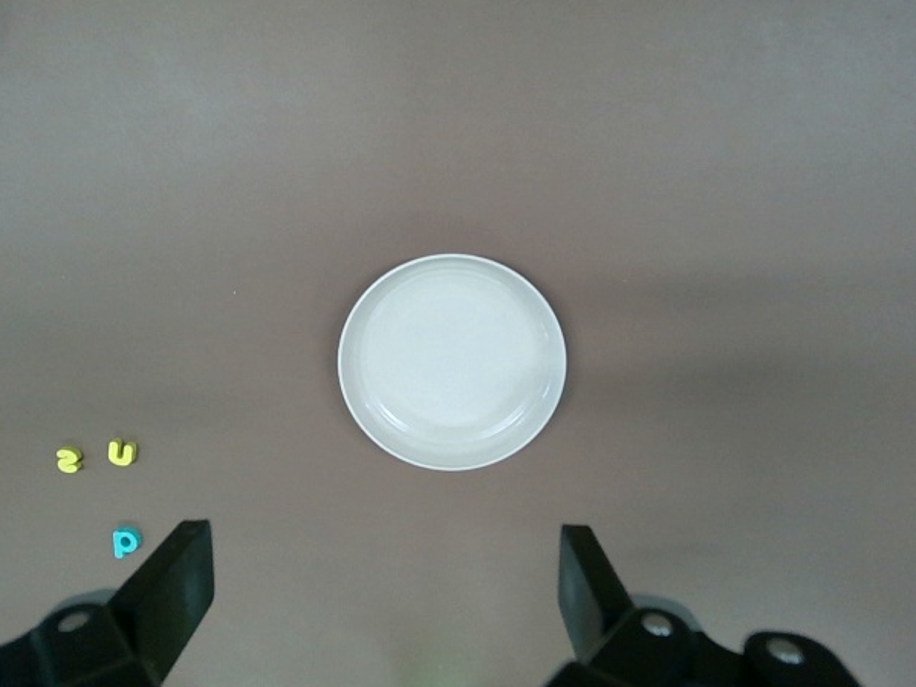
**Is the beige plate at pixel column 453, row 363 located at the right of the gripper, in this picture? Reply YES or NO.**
YES

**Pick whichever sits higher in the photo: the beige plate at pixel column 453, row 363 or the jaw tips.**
the beige plate at pixel column 453, row 363

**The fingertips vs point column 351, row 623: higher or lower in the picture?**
higher

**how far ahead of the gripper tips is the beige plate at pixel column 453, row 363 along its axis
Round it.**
around 37 cm

